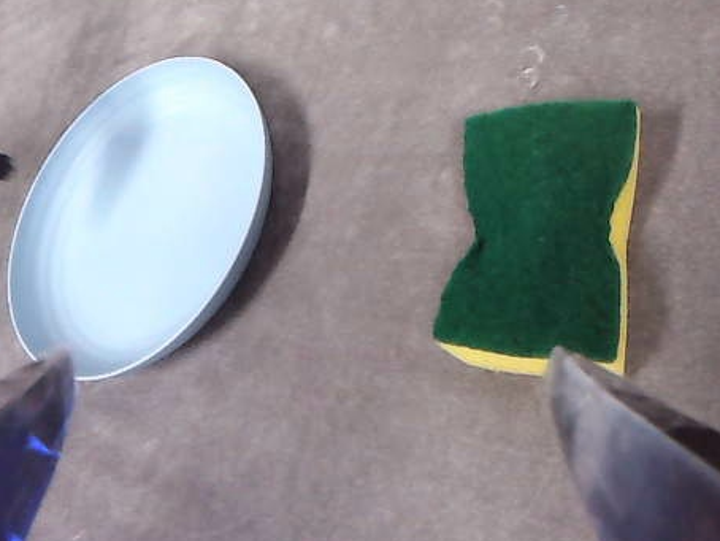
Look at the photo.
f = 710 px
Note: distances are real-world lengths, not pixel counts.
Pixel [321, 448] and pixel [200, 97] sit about 228 millimetres from each other.
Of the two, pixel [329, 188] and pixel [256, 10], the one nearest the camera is pixel [329, 188].
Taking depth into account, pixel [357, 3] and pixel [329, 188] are 116 millimetres apart.
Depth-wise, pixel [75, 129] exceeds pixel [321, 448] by 126 millimetres.
